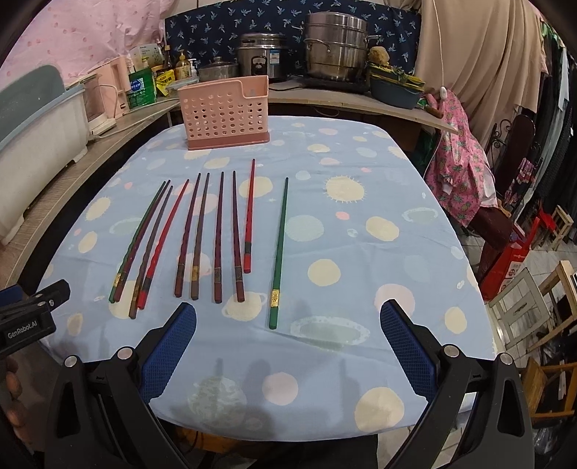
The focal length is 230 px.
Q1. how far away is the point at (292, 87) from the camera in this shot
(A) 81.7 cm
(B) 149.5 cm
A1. A

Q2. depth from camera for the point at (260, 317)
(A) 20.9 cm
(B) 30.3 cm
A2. A

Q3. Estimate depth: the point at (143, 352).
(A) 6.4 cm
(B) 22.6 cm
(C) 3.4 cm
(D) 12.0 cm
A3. A

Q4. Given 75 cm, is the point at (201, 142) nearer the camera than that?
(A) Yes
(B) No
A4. A

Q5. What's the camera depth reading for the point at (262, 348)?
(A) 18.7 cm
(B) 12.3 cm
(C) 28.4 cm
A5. A

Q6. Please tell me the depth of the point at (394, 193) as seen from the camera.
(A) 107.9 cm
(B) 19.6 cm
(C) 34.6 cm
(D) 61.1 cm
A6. C

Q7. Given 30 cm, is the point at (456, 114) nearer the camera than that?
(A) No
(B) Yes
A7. A

